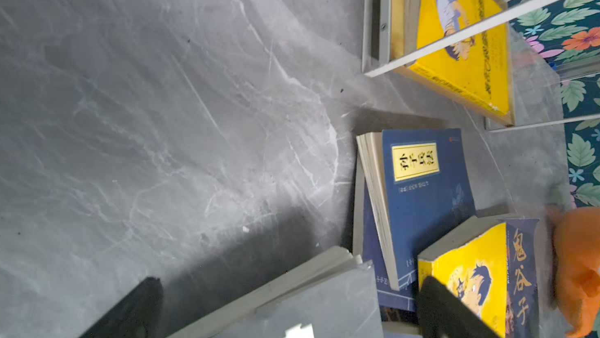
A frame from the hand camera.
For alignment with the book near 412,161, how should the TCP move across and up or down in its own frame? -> Right: 12.4 centimetres, then down: 5.6 centimetres.
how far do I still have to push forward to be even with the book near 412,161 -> 17.1 centimetres.
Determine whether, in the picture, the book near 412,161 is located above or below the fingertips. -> Above.
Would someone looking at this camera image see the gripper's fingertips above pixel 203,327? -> Yes.
